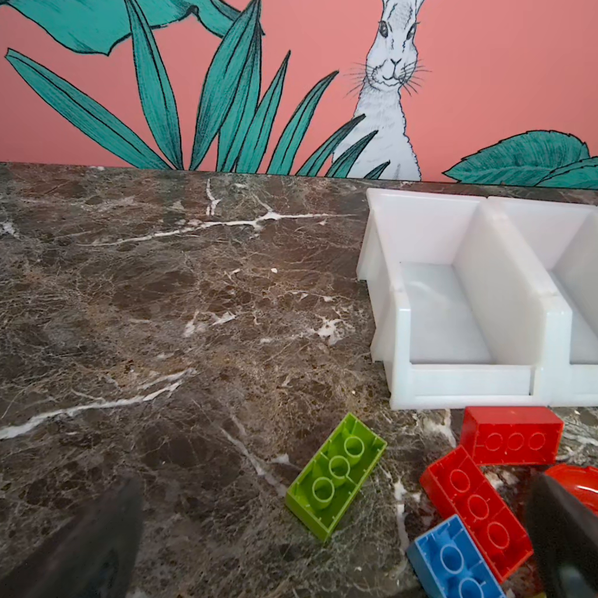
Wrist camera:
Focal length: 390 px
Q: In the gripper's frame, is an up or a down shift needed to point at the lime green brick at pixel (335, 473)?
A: Down
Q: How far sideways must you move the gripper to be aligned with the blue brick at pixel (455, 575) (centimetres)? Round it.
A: Right by 7 cm
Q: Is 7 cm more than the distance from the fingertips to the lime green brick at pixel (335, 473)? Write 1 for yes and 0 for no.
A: 0
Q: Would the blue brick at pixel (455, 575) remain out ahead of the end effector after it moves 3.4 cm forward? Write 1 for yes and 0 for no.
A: 1
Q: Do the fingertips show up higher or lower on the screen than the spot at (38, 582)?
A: Higher
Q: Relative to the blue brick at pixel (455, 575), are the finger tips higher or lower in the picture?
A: Higher
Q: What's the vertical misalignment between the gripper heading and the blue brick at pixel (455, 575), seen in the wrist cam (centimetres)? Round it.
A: Down by 15 cm
